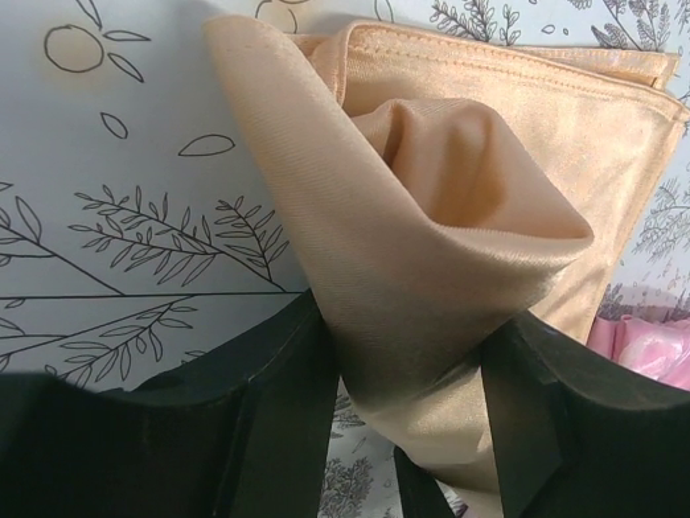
The left/right displacement of the gathered napkin located at (463,185) relative to the tool tip is 0.014 meters right.
Looking down the gripper's axis, the fingertips are behind the gathered napkin located at (463,185) by 0.013 meters.
